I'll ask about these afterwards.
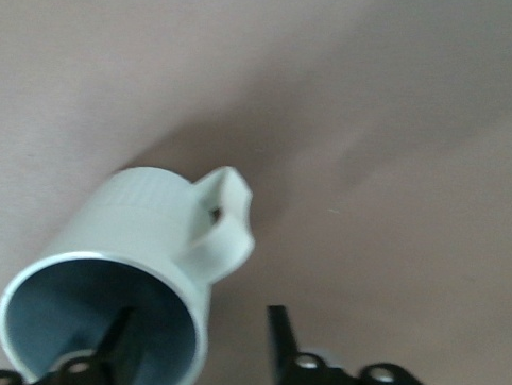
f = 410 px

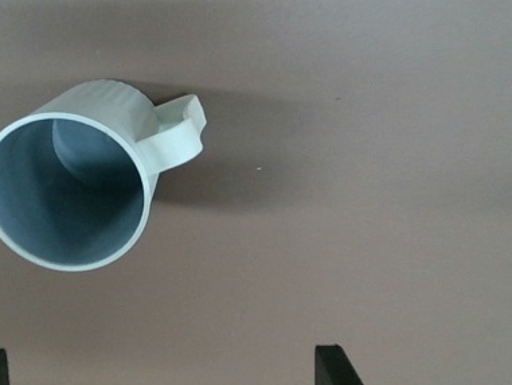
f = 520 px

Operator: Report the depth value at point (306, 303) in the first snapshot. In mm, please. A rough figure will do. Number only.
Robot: 284
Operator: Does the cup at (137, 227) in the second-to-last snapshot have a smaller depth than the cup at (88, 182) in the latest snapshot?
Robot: Yes.
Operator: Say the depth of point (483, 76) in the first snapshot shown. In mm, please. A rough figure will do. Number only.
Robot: 223
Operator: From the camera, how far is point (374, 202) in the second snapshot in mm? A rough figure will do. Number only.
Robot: 357
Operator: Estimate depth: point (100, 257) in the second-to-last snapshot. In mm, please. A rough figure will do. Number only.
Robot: 133
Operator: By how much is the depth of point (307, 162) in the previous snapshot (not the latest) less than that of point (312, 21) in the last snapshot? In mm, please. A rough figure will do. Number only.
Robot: 68
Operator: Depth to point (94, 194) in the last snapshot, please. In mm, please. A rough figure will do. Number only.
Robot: 336
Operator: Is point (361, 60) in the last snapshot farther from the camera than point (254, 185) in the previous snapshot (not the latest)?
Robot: Yes.
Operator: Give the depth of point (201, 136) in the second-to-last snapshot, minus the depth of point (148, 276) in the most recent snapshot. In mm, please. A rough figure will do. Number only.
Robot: -141
